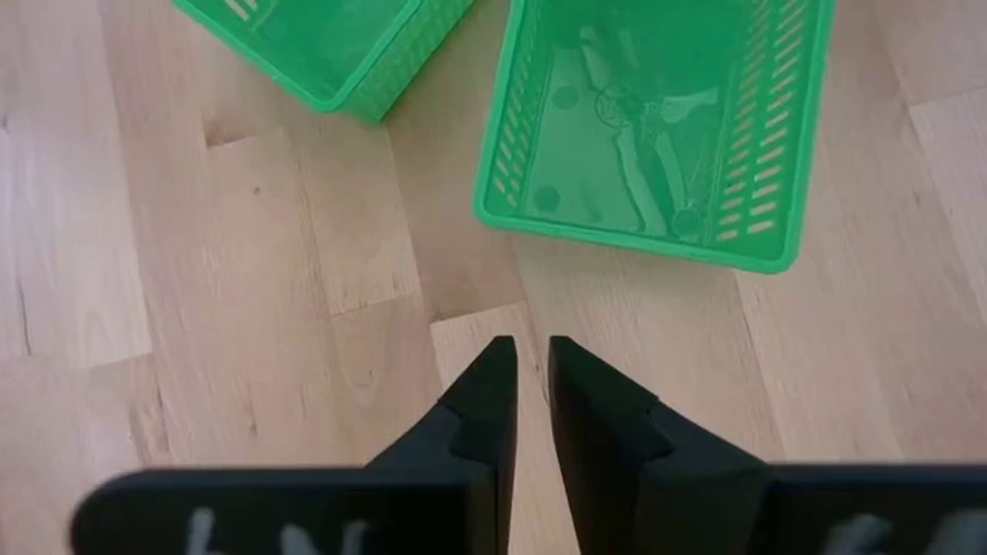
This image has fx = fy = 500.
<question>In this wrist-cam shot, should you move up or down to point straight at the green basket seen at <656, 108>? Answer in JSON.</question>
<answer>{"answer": "up"}</answer>
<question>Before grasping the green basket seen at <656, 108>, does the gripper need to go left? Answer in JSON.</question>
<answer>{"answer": false}</answer>
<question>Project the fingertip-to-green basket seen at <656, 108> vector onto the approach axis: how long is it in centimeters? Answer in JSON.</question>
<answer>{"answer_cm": 15.0}</answer>
